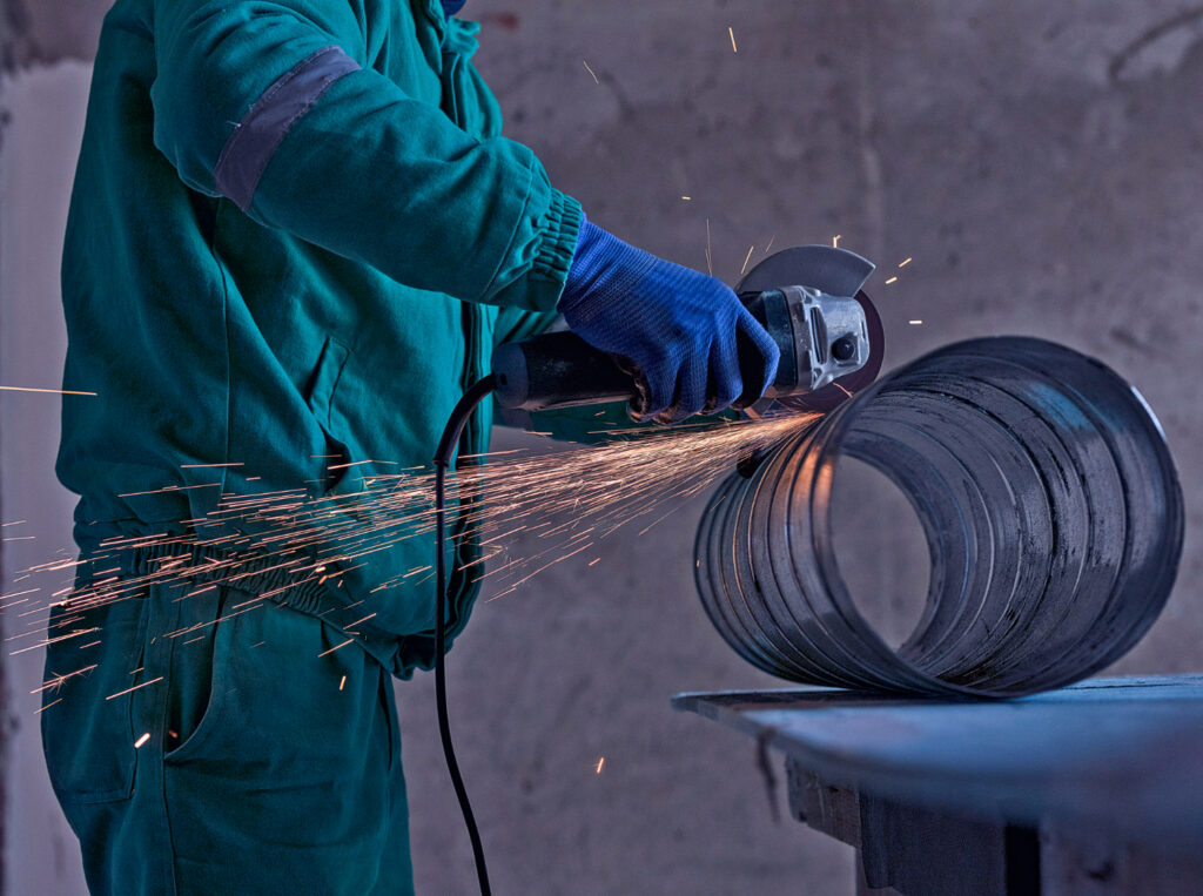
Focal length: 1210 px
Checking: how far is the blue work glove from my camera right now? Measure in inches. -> 36.1 inches.
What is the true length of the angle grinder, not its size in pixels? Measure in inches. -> 12.0 inches.
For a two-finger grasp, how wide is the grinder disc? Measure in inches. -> 5.3 inches.
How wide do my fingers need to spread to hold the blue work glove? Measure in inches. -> 4.5 inches.
